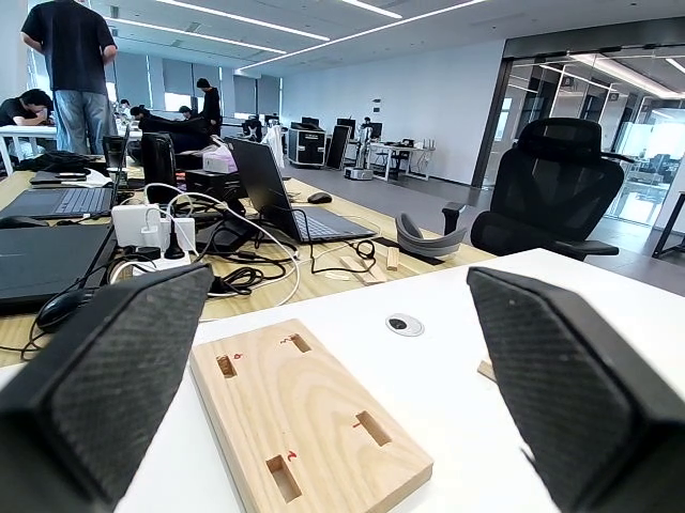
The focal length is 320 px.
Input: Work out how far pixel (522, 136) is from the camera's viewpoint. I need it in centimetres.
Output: Approximately 141.9 centimetres.
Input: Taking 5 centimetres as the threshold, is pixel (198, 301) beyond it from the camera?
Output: yes
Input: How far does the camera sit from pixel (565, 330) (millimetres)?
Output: 59 millimetres or so.
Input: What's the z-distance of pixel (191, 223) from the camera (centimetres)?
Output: It's about 64.3 centimetres away.
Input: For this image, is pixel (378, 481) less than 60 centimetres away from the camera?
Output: yes
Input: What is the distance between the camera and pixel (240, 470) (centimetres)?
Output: It's roughly 25.5 centimetres from the lens.
